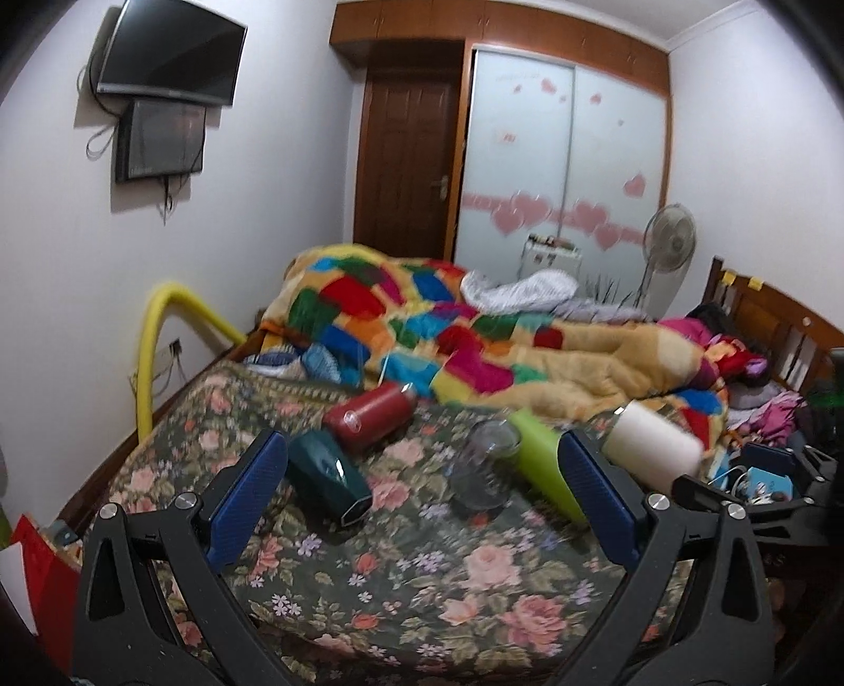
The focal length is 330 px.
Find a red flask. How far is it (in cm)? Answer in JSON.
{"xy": [358, 422], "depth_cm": 36.0}
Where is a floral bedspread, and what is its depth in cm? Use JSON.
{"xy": [426, 596], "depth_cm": 22.5}
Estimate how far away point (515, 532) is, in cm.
28.9
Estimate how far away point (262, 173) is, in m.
1.471
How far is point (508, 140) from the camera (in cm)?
182.9
